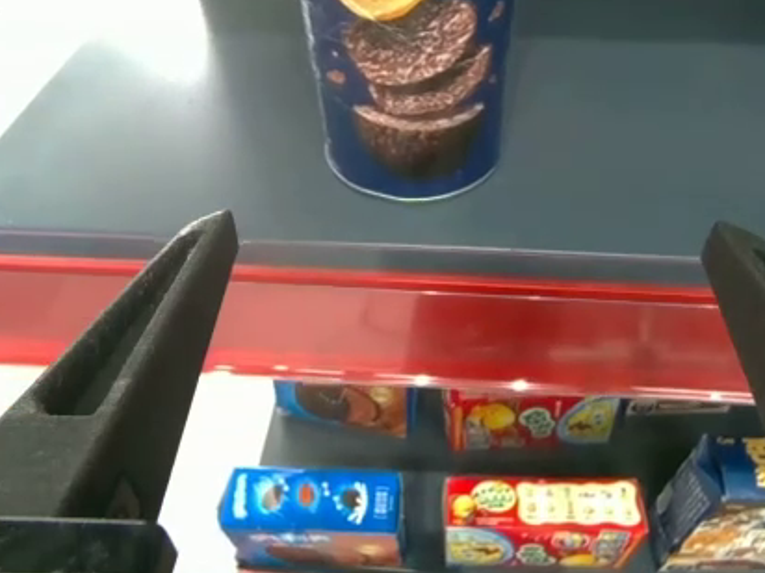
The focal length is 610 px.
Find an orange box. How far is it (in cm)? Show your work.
Location: (522, 522)
Edges: (444, 521), (646, 524)
Apparent size = sqrt((646 - 444)**2 + (524 - 521)**2) = 202 px
True size ~ 15.2 cm
Depth = focal length * true size / apparent size = 610 * 15.2 / 202 = 45.9 cm
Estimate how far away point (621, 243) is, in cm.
19.9
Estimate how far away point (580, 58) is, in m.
0.272
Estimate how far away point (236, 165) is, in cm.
23.1
